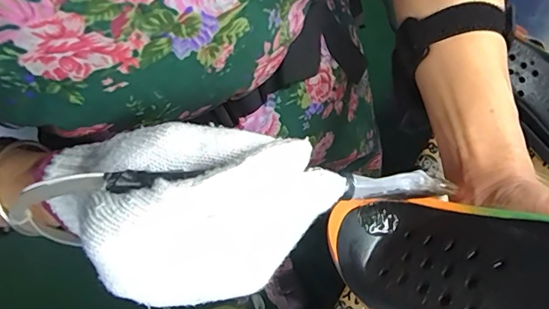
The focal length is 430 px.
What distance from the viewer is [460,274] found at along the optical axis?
0.211 metres

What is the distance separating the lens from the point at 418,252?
0.242m

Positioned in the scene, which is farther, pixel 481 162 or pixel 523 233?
pixel 481 162

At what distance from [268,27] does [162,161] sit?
105mm

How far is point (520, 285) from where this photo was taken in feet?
0.607

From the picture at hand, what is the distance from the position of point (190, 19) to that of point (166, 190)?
8.2 cm

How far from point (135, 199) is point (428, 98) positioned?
0.678 feet

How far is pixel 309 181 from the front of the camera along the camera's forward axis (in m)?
0.200

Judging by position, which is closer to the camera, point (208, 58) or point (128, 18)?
point (128, 18)

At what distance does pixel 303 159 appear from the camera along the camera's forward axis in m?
0.198

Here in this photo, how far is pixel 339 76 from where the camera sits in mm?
413

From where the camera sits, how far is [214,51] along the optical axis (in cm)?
23.7

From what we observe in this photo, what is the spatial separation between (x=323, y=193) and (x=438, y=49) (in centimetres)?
15.1

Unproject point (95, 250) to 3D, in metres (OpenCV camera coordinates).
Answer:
(-0.071, 0.039, 0.178)

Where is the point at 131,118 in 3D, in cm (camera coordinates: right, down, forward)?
(-8.0, -1.9, 25.7)

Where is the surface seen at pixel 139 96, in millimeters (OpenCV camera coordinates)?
(-70, -30, 239)

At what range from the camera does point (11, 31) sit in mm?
180

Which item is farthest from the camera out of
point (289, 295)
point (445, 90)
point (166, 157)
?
point (289, 295)

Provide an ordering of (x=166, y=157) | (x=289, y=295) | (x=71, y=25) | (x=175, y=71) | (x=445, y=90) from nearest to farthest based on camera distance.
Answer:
(x=71, y=25)
(x=166, y=157)
(x=175, y=71)
(x=445, y=90)
(x=289, y=295)

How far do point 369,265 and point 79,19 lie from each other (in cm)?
19.5

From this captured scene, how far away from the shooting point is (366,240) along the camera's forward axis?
0.264 meters

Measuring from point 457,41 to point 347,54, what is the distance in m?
0.151

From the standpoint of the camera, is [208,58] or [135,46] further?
[208,58]
